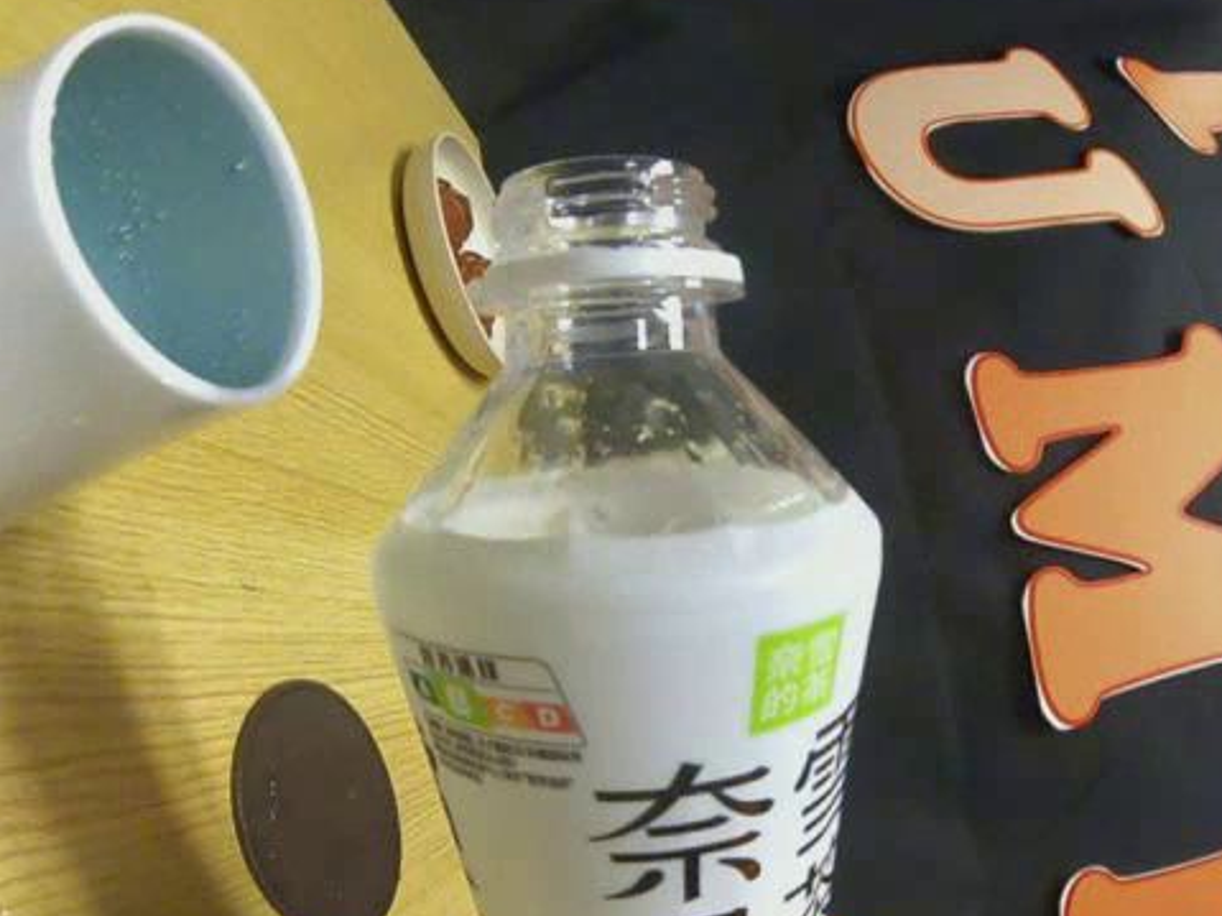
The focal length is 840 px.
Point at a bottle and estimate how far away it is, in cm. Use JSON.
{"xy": [631, 708], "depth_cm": 7.6}
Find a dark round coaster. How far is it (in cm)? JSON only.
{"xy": [317, 812], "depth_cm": 25.5}
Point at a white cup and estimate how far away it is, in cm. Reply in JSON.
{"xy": [14, 287], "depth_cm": 6.0}
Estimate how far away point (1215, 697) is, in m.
0.61
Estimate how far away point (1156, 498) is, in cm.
61.7
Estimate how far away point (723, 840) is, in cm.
8.5
